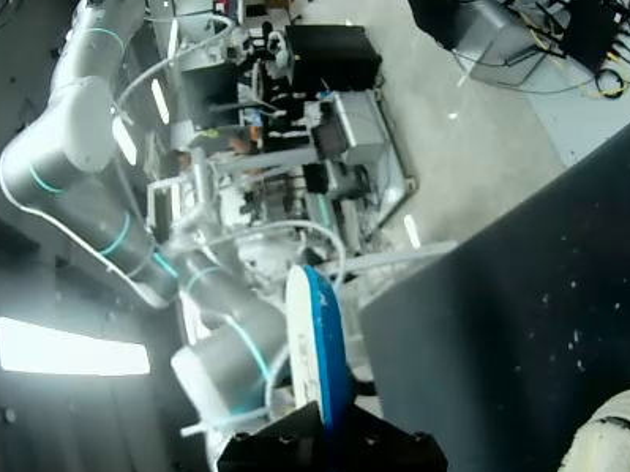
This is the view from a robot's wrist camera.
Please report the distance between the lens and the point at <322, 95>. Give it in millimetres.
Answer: About 2116 mm
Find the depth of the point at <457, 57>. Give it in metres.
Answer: About 0.791 m
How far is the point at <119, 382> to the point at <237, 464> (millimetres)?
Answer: About 4283 mm
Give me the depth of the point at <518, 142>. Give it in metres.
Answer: About 1.001 m
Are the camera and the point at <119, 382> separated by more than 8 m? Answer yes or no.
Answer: No
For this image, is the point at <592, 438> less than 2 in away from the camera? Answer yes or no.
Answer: No
